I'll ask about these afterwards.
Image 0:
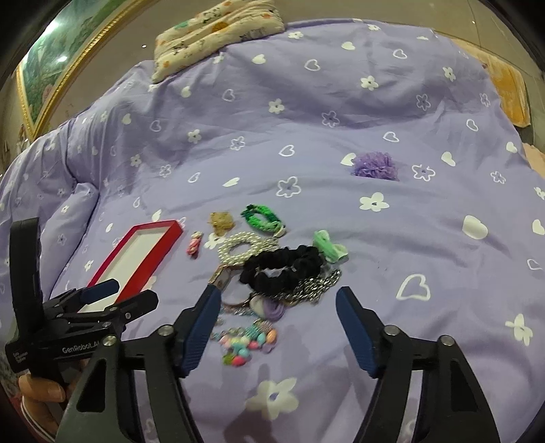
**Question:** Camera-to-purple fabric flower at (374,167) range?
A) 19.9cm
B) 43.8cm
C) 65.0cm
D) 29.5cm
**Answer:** D)

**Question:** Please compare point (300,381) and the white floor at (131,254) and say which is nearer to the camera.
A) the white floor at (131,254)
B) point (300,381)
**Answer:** B)

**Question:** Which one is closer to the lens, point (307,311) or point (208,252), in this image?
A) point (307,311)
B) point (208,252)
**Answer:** A)

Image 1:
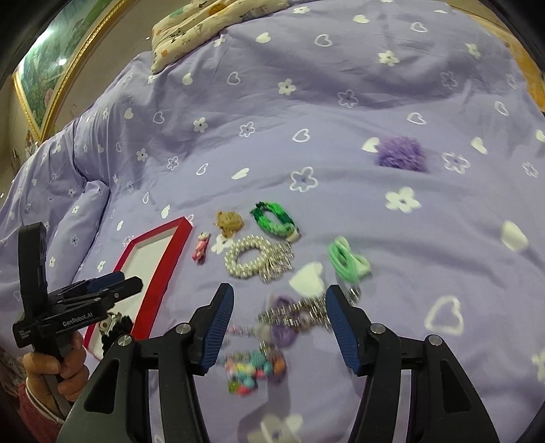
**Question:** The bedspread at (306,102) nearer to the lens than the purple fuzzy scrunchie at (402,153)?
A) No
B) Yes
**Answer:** A)

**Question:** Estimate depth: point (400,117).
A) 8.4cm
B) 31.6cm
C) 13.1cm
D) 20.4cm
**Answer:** B)

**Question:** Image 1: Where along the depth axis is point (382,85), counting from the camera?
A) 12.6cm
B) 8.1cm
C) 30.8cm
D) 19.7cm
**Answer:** C)

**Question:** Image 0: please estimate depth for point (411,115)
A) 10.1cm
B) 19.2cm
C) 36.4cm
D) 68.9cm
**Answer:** C)

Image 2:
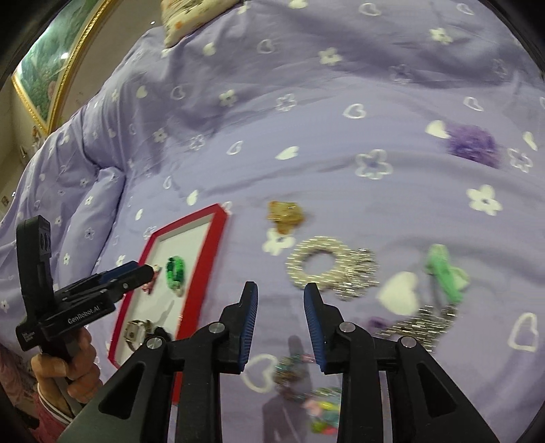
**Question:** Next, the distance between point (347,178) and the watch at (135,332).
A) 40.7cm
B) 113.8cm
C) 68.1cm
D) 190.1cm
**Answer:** A)

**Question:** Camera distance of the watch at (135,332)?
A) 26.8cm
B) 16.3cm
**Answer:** A)

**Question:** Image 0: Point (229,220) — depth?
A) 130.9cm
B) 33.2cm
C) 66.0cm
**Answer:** B)

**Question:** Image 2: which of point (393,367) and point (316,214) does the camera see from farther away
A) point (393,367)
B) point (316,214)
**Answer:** B)

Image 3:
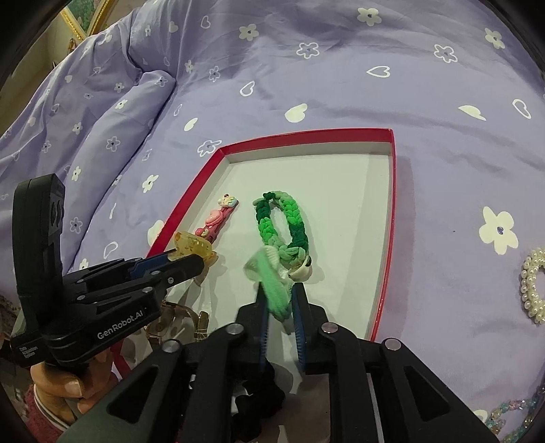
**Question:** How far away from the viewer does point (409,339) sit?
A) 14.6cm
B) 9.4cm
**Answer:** B)

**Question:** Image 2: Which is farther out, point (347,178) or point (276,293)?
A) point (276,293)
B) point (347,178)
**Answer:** B)

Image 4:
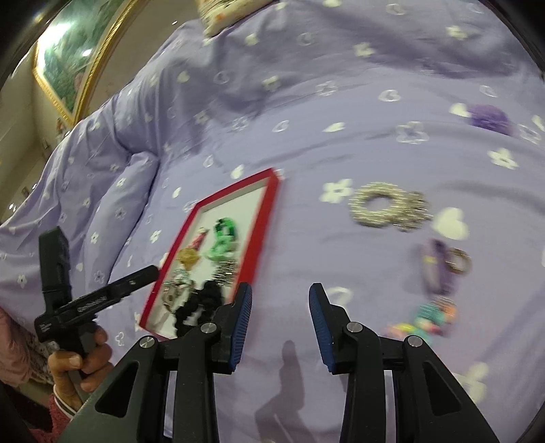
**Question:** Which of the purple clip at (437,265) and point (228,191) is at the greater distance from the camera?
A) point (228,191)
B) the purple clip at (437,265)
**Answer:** A)

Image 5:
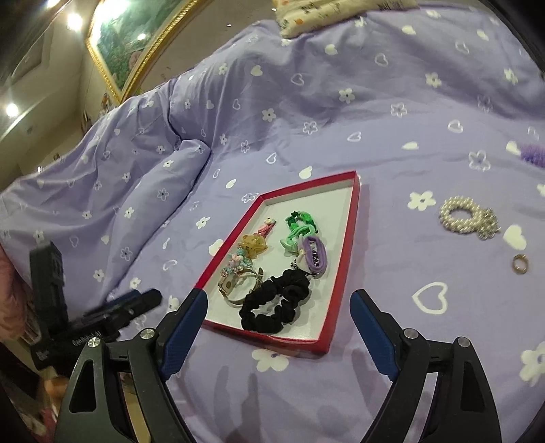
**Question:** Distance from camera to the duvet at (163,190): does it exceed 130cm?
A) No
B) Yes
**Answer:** A)

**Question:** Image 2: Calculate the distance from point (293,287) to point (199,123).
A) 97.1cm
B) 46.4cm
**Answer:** B)

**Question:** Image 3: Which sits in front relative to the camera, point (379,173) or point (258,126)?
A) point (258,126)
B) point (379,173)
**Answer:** B)

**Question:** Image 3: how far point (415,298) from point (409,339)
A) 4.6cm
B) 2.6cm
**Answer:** B)

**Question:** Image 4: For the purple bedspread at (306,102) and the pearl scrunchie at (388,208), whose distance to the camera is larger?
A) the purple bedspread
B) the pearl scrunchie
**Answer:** A)

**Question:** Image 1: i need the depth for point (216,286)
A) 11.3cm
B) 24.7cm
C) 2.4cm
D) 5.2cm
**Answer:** B)

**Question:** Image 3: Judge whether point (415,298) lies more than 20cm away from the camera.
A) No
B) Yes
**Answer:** A)

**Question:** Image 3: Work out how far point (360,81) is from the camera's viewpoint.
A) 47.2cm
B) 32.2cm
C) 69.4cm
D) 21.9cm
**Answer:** D)

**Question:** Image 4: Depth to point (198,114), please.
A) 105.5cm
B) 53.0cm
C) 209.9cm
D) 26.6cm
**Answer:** B)

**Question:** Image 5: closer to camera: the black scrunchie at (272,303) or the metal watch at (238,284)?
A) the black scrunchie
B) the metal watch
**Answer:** A)

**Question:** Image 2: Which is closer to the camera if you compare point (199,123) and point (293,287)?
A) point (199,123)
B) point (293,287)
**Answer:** B)

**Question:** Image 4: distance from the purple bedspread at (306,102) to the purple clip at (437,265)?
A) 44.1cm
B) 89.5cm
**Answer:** A)

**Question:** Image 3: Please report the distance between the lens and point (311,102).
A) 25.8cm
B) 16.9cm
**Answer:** A)

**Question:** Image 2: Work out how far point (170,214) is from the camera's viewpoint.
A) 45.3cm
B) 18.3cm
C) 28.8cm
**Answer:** A)

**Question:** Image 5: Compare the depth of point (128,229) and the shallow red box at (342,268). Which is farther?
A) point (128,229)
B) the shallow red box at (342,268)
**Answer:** A)

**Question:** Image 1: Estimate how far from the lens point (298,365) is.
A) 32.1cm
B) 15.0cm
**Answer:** B)

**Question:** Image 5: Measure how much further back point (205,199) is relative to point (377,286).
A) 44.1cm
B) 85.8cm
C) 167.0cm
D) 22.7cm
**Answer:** A)

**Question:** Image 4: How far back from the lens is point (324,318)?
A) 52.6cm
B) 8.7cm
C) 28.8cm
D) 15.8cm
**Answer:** B)

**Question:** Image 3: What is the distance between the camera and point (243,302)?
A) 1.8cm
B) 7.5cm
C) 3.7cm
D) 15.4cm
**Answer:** D)

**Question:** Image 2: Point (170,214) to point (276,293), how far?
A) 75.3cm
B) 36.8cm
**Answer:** B)

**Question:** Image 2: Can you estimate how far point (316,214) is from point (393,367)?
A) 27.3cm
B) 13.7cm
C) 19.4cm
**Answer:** C)

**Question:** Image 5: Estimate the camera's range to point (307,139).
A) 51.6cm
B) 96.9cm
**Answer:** A)

